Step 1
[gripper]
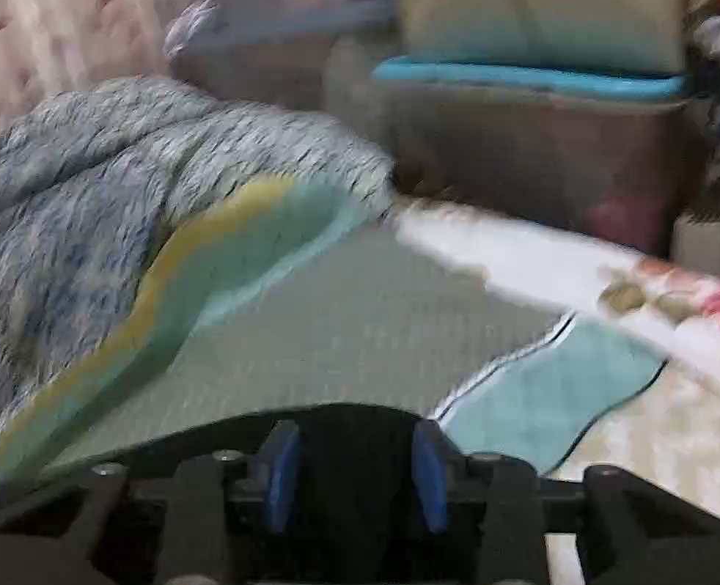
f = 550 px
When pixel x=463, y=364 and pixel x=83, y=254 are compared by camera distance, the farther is pixel x=83, y=254.
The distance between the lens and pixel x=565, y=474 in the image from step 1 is 26.1 centimetres.
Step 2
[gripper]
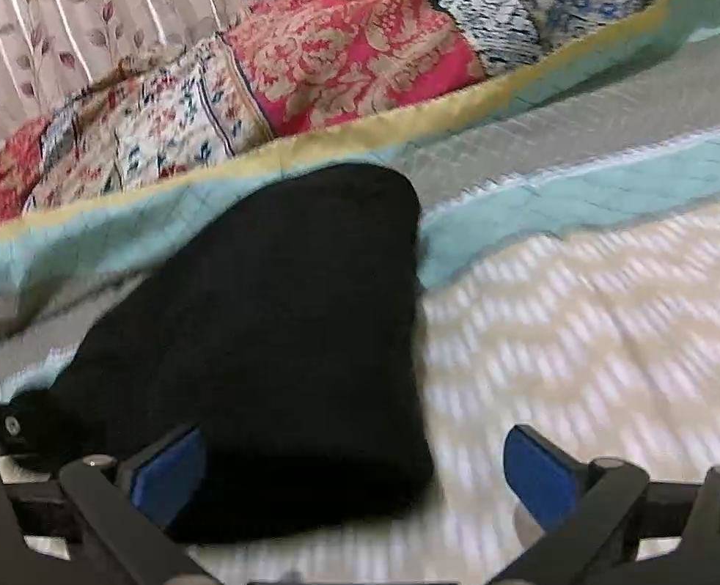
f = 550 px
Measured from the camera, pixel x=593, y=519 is 7.0 centimetres away.
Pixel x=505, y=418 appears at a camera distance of 20.4 centimetres.
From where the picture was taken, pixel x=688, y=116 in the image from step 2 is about 35.9 centimetres away.
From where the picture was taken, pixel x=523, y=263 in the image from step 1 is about 46.9 centimetres away.
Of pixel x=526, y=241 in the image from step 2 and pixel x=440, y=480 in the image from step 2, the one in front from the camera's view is pixel x=440, y=480 in the image from step 2.
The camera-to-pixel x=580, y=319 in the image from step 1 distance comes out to 37.7 centimetres.
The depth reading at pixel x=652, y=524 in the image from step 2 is 7.8 centimetres.
